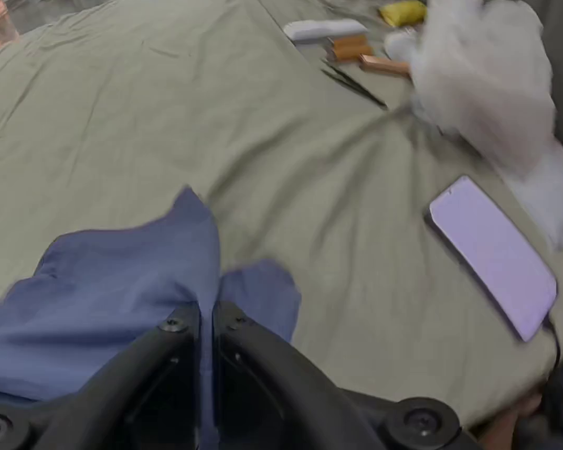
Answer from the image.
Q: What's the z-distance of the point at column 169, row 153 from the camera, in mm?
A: ~310mm
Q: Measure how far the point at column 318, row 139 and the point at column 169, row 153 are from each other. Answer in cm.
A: ~16.8cm
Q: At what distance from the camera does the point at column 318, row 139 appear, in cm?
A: ~32.1cm
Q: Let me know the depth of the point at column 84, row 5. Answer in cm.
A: ~234.4cm
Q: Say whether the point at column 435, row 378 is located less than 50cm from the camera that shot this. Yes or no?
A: yes
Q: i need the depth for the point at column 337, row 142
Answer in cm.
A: ~31.9cm
